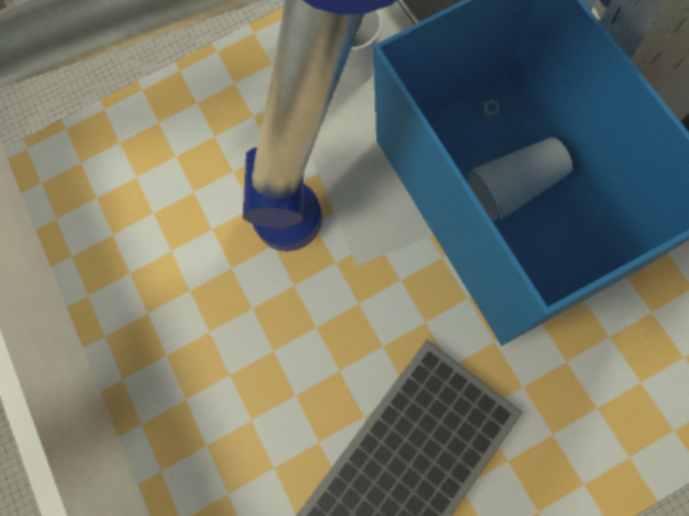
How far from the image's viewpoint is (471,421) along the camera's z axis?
0.725 meters

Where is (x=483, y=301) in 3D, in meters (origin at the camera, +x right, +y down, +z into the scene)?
(0.155, 0.048, 0.730)

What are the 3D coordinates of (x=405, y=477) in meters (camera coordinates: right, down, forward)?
(0.066, 0.236, 0.715)

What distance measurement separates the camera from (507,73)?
837mm

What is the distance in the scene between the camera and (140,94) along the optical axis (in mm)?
873

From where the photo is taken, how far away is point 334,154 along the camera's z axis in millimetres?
833

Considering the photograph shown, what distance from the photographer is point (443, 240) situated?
0.761 meters

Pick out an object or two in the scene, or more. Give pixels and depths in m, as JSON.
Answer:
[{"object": "keyboard", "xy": [396, 478], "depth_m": 0.718}, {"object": "cup", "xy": [519, 176], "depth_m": 0.738}]

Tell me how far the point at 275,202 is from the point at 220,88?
0.285 m

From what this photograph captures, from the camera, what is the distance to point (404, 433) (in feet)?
2.383

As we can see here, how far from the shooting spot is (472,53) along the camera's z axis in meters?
0.735

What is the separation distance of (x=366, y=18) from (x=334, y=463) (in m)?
0.531

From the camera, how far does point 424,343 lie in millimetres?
753

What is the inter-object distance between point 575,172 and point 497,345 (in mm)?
239
